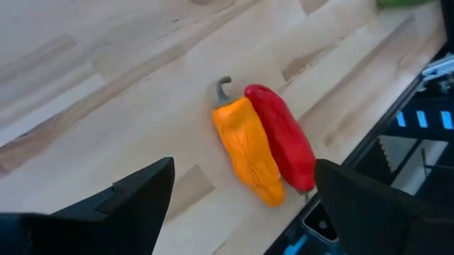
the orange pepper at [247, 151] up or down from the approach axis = down
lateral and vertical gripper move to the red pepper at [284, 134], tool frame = right 40mm / down 20mm
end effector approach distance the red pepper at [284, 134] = 98mm
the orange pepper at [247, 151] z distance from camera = 194mm
